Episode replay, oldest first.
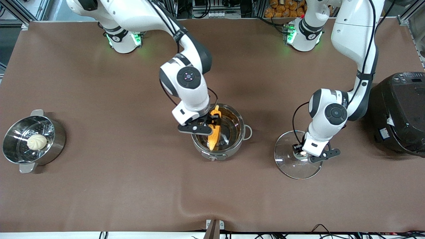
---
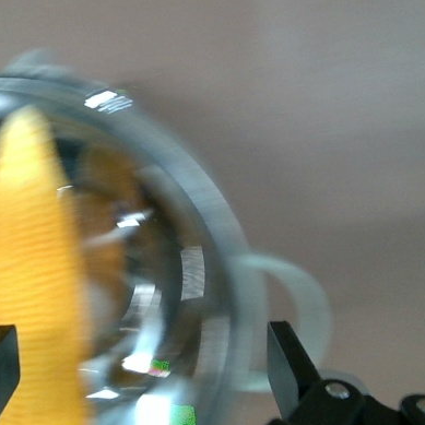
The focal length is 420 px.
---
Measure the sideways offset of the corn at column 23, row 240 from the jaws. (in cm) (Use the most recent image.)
5.8 centimeters to the left, roughly.
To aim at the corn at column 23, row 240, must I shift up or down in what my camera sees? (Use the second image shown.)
It has to go up to point at the corn at column 23, row 240.
